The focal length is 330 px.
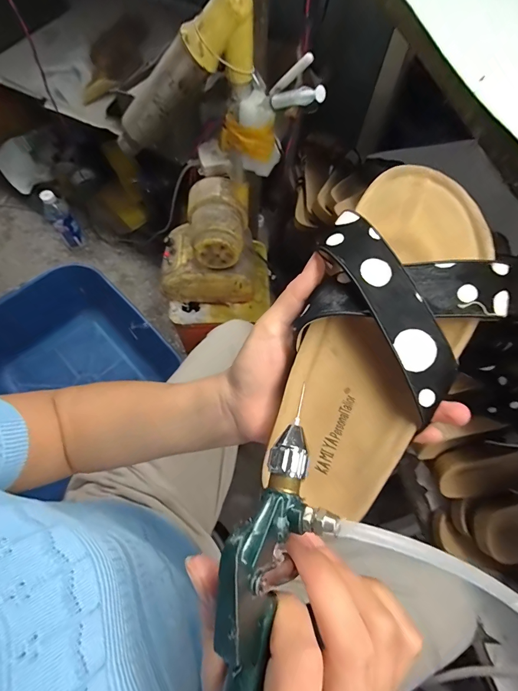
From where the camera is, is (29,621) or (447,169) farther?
(447,169)

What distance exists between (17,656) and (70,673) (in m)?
0.032

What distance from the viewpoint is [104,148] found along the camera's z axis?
1.196m

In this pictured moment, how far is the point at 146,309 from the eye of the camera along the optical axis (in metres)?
1.193

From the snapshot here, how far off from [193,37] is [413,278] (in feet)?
1.490

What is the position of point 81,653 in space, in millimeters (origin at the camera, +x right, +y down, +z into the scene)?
(-97, 169, 183)

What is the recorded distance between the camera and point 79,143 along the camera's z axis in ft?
4.056

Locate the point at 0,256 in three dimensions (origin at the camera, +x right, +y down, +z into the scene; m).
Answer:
(-0.959, -0.331, 1.240)

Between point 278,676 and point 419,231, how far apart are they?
0.774ft

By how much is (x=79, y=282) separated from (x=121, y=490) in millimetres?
793

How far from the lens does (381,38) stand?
2.813 ft

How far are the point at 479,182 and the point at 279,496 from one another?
95.5 centimetres

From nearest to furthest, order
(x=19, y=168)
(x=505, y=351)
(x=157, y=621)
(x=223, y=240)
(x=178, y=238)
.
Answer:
(x=157, y=621) < (x=505, y=351) < (x=223, y=240) < (x=178, y=238) < (x=19, y=168)

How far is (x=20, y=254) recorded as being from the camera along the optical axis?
4.094 feet

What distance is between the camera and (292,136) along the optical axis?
0.701 meters

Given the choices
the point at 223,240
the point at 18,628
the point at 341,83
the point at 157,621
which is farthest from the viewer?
the point at 341,83

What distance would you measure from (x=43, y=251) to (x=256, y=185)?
3.016ft

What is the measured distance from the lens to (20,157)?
4.067ft

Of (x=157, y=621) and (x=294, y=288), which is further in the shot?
(x=157, y=621)

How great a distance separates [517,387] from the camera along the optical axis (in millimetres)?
408

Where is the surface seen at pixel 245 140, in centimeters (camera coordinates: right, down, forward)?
(-2.1, -32.3, 52.9)

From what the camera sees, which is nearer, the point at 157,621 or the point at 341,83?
the point at 157,621

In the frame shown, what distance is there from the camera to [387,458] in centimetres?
19.5
